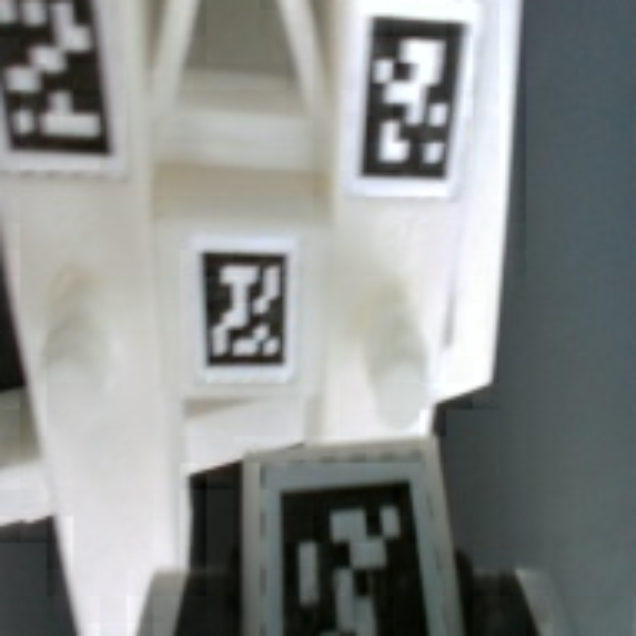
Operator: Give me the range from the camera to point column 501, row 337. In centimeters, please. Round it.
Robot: Point column 501, row 337 sits about 27 centimeters away.
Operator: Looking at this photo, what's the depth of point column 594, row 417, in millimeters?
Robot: 304 millimeters.
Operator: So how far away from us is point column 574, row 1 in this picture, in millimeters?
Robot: About 210 millimeters.
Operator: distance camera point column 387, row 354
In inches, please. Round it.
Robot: About 5 inches.
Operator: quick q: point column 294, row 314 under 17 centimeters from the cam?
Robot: yes
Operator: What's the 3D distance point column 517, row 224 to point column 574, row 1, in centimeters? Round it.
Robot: Straight line: 6 centimeters.
